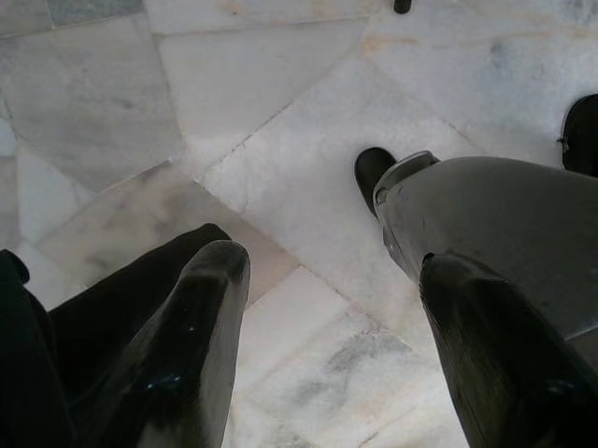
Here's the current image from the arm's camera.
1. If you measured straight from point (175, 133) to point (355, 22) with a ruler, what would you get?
341 mm
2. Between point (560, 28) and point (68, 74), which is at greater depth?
point (68, 74)
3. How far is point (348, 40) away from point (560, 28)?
301 mm
